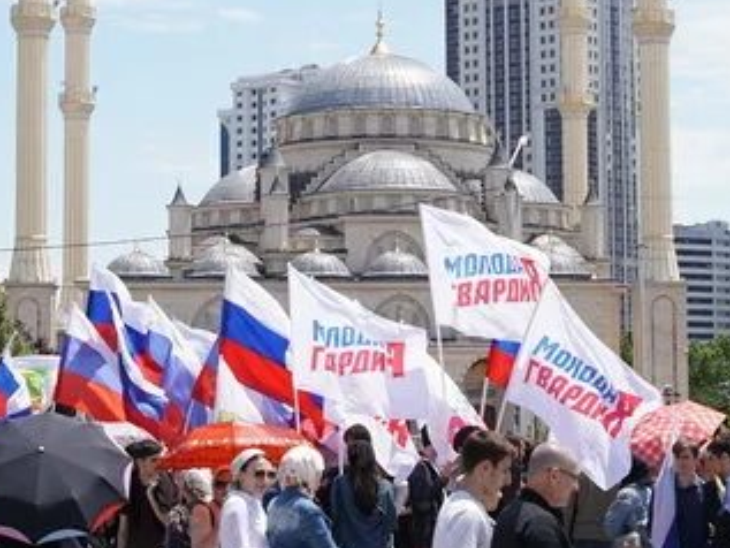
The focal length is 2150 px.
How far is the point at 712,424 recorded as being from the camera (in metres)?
13.8

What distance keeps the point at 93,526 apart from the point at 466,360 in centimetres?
5597

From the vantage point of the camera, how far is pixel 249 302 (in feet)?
55.2

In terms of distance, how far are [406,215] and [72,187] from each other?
12.6 meters

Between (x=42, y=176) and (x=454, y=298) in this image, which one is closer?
(x=454, y=298)

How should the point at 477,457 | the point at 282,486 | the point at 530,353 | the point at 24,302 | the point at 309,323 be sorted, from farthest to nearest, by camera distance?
1. the point at 24,302
2. the point at 309,323
3. the point at 530,353
4. the point at 282,486
5. the point at 477,457

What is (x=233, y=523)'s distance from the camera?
32.5 feet

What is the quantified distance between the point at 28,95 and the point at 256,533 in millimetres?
51519

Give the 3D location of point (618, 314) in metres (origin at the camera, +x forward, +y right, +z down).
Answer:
(69.65, 8.18, 1.30)

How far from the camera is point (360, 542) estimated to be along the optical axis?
1302 centimetres

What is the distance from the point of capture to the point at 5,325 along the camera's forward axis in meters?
55.0

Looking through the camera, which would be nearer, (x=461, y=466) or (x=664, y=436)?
(x=461, y=466)

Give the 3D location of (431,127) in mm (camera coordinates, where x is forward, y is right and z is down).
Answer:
(79640, 2475, -5416)

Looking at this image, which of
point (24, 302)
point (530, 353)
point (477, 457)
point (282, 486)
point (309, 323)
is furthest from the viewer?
point (24, 302)

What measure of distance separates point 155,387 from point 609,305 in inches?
2024

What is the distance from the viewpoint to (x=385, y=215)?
72.5 metres

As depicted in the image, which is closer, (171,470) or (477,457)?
(477,457)

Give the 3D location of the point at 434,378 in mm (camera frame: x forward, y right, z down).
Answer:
(16549, 529, 801)

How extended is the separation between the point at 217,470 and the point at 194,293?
57.6 metres

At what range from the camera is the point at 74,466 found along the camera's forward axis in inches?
410

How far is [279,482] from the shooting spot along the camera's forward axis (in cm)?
955

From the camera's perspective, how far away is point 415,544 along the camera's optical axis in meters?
17.0

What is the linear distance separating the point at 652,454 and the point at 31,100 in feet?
158
